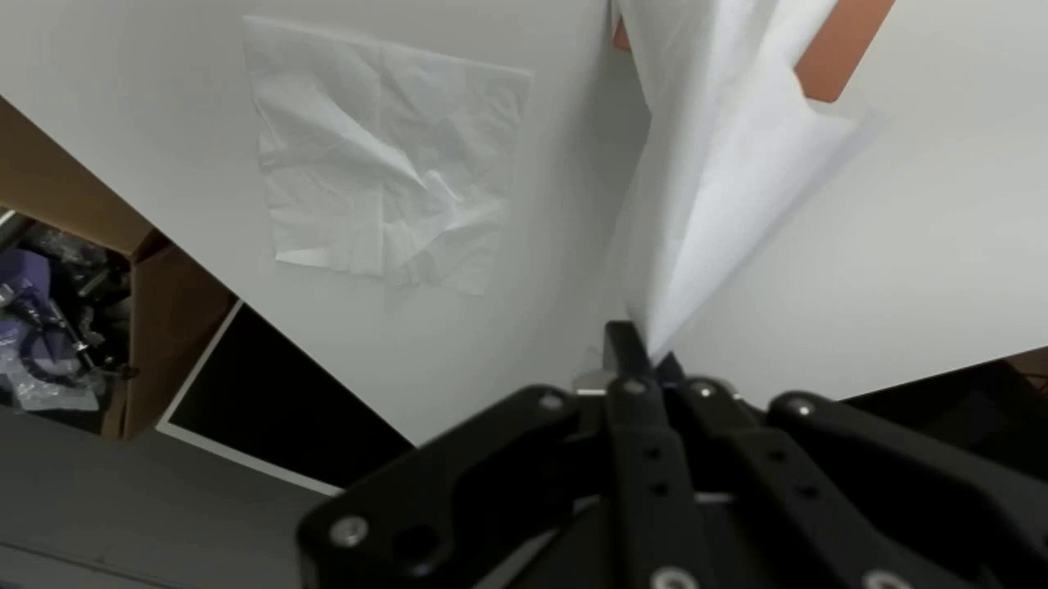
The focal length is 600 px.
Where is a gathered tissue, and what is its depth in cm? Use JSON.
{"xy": [390, 117], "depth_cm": 46.3}
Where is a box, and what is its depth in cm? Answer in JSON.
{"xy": [52, 191], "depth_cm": 87.7}
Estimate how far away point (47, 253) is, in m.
0.968
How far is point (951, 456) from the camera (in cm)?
10.5
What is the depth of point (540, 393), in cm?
12.0
